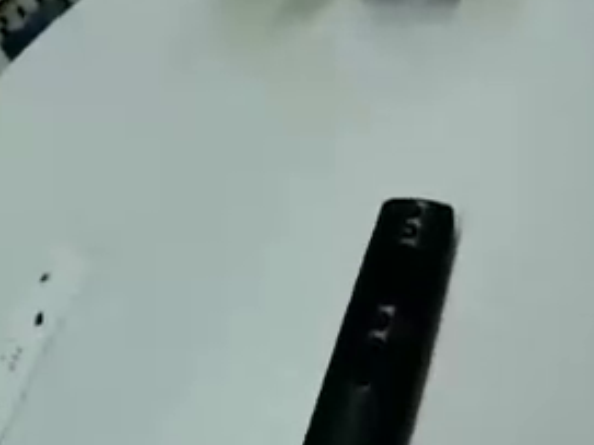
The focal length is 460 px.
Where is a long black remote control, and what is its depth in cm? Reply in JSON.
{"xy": [362, 421], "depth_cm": 17.5}
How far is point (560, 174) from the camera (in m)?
0.231
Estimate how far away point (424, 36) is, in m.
0.319
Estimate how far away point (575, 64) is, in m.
0.275
